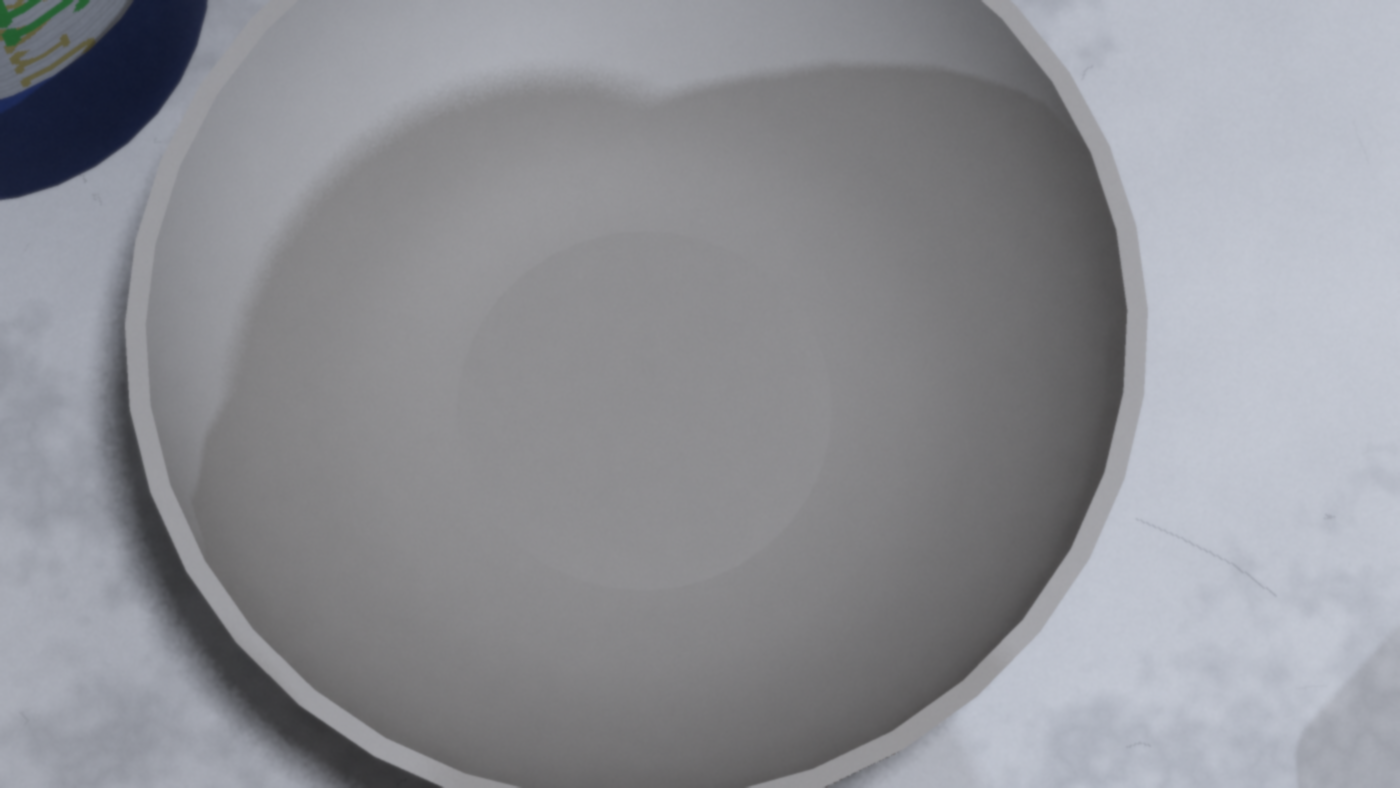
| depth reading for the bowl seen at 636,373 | 61.9 cm |
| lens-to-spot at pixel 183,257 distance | 58.9 cm |
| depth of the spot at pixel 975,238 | 61.0 cm |
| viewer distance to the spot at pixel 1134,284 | 57.4 cm |
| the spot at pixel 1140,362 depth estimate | 57.1 cm |
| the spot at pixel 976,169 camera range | 60.8 cm |
